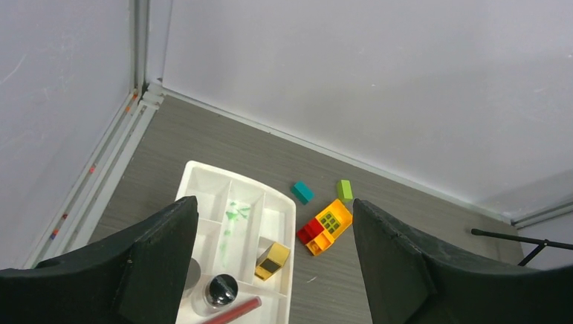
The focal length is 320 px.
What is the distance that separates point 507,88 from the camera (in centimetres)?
65.5

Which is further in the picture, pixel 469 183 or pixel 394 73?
pixel 469 183

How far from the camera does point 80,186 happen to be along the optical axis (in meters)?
0.630

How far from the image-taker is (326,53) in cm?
64.9

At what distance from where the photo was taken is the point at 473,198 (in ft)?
3.219

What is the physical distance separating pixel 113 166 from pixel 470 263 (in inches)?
28.08

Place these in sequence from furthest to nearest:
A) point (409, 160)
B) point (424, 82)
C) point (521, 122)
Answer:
point (409, 160)
point (521, 122)
point (424, 82)

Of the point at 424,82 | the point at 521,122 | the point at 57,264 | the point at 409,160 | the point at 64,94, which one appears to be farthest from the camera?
the point at 409,160

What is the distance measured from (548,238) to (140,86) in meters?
1.218

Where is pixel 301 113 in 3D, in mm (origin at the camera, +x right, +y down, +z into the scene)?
(36, -120, 793)

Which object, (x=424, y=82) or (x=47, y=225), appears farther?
(x=424, y=82)

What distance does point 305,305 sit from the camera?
2.099ft

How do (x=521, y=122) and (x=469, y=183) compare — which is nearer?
(x=521, y=122)

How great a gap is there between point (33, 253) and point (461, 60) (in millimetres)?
846

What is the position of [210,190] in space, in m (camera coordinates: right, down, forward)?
(-0.106, 0.040, 0.447)

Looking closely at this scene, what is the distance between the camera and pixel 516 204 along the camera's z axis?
97.8 cm

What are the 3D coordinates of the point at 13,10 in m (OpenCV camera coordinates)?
(-0.277, -0.153, 0.316)

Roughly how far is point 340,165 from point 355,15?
15.53 inches

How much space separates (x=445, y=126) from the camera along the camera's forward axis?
0.765 metres

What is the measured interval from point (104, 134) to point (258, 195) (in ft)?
1.455

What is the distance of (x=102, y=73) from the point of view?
571 millimetres

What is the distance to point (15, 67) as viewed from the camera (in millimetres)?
345

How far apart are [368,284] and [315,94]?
65.4cm
